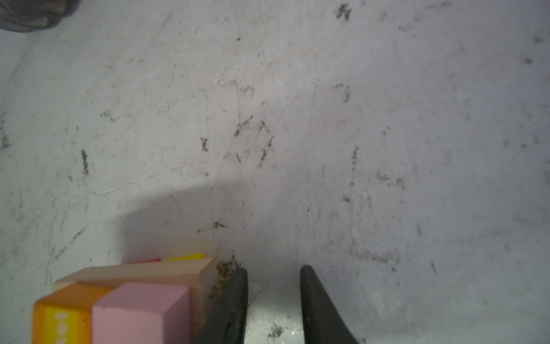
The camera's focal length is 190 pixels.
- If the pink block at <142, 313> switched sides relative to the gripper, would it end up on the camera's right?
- Yes
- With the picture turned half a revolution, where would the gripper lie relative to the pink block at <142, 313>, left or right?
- Left
